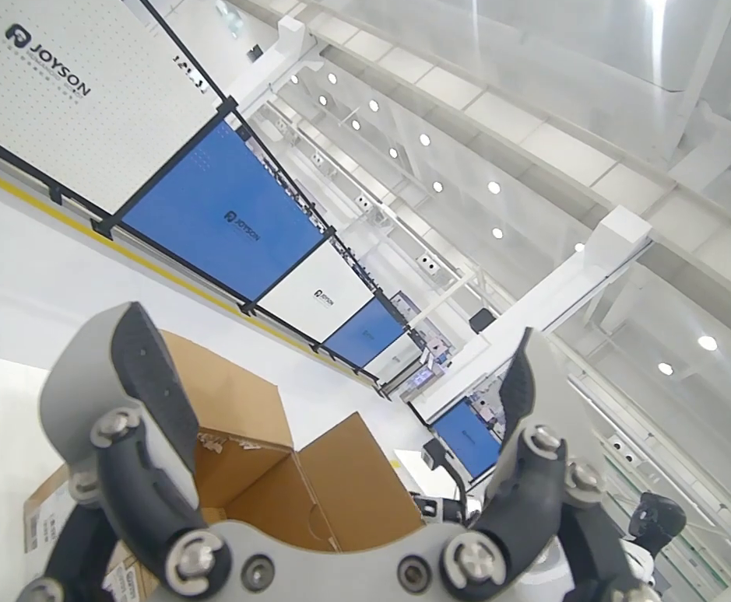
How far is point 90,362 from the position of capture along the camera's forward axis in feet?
0.247

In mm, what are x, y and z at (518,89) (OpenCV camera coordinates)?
(2178, -3019, 5439)

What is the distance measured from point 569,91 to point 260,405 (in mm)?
5868

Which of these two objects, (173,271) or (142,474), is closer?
(142,474)

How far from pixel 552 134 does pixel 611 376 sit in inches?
173.56

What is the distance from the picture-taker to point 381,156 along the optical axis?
7788mm

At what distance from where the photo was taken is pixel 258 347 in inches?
124.49

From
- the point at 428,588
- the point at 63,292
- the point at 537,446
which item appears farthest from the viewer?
the point at 63,292

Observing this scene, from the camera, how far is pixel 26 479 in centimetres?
35.9

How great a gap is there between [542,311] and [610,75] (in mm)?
3125

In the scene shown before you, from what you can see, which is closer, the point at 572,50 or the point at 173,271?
the point at 173,271

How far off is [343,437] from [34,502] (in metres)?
0.398

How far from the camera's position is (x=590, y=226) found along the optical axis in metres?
5.504

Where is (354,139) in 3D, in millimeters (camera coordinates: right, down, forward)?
(-227, -3372, 7815)

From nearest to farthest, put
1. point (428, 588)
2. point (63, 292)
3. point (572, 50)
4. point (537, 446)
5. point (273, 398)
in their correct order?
1. point (428, 588)
2. point (537, 446)
3. point (273, 398)
4. point (63, 292)
5. point (572, 50)

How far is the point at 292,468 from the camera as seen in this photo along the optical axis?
1.887 feet

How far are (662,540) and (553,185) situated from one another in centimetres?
521.5

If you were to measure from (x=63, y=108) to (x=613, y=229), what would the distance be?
17.920ft

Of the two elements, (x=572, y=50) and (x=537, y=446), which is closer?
(x=537, y=446)

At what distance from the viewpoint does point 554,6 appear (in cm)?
425.0

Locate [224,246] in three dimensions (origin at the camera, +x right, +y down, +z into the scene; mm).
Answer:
(-1097, -432, 2841)

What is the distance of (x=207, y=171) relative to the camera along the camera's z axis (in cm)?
237.1

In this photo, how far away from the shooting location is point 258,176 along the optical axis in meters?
2.609
